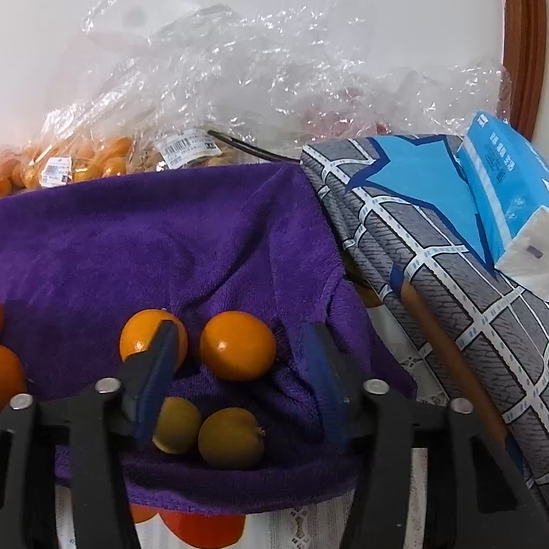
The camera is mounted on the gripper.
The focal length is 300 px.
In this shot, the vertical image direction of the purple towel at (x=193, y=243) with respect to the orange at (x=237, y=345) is up.
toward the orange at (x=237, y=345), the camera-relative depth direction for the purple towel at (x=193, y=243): closer
